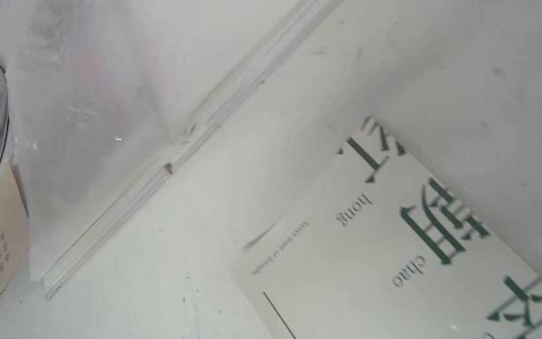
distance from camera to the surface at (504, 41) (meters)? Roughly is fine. 0.14 meters.
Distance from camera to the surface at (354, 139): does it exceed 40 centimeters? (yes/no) No.
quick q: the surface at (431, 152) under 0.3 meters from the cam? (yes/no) Yes.
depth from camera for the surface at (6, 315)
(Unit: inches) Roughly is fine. Roughly 13 inches.
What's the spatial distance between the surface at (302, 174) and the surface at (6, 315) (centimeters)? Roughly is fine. approx 35 centimeters
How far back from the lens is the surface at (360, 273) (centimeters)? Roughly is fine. About 16 centimeters.
